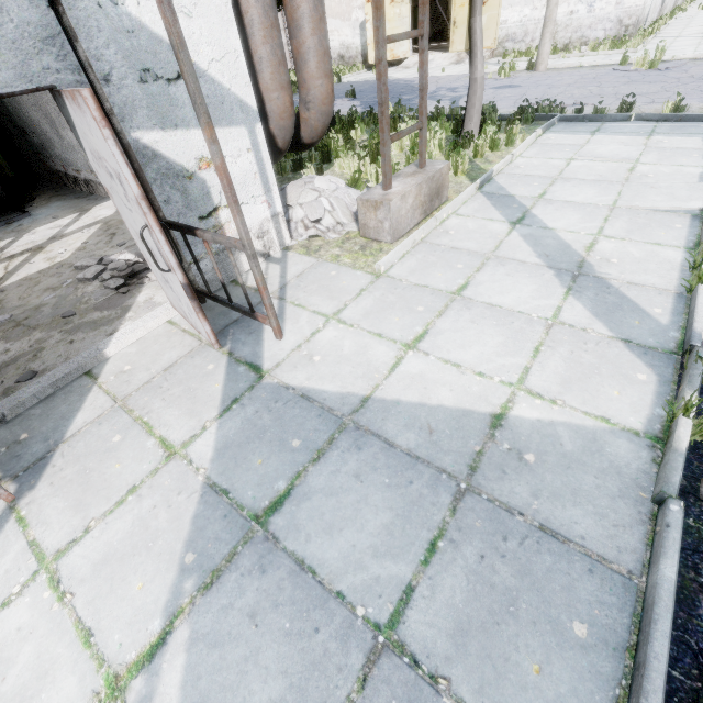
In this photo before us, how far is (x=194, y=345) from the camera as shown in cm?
387

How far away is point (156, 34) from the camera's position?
10.8ft

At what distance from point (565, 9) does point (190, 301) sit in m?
25.0

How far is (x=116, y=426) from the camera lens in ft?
10.3

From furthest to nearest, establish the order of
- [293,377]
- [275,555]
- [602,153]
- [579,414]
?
[602,153], [293,377], [579,414], [275,555]

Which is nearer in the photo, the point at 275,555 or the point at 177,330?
the point at 275,555

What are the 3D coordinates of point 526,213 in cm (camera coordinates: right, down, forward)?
(260, -205, 522)

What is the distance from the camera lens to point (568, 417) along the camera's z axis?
2646 mm

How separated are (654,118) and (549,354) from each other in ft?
27.6

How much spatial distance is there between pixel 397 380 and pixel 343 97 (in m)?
17.7

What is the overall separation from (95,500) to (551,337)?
159 inches

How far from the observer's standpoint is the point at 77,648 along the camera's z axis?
6.46 ft

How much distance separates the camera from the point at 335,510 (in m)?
2.36

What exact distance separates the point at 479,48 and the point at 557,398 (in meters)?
8.13

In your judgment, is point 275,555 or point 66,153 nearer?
point 275,555

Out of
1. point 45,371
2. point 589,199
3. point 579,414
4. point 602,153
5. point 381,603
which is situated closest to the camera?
point 381,603

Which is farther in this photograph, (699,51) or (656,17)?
(656,17)

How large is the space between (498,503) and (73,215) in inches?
378

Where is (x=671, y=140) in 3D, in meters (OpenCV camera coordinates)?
(6.15, -4.06, 6.75)

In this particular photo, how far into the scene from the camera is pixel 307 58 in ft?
17.3

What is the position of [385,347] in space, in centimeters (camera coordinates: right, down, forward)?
(33, -4, 346)

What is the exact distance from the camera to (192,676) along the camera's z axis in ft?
5.97

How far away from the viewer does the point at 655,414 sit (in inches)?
102
